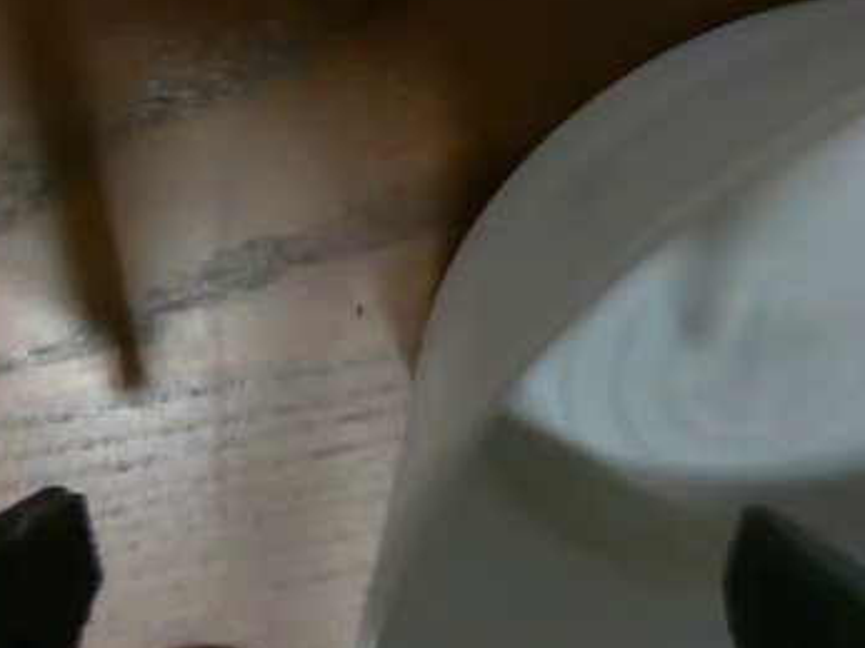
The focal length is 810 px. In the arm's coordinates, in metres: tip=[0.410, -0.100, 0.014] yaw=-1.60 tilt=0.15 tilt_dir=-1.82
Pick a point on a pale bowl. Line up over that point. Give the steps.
Pale bowl: pixel (808, 324)
Spot straight below the gripper: (374, 428)
Error right in the picture ≈ 0.063 m
Error up in the picture ≈ 0.015 m
Picture right, in the arm's axes = (cos(yaw), sin(yaw)) = (cos(-1.60), sin(-1.60)) = (-0.029, -1.000)
Picture up, in the arm's axes = (-sin(yaw), cos(yaw)) = (1.000, -0.029)
Move = error right · picture right + error up · picture up = 0.063 · (-0.029, -1.000) + 0.015 · (1.000, -0.029) = (0.013, -0.063) m
Goal = tip + move = (0.410, -0.100) + (0.013, -0.063) = (0.423, -0.163) m
Distance to move = √(0.013² + (-0.063)²) = 0.064 m
Already lined up (within 0.02 m)? 0.064 ≥ 0.02, so no
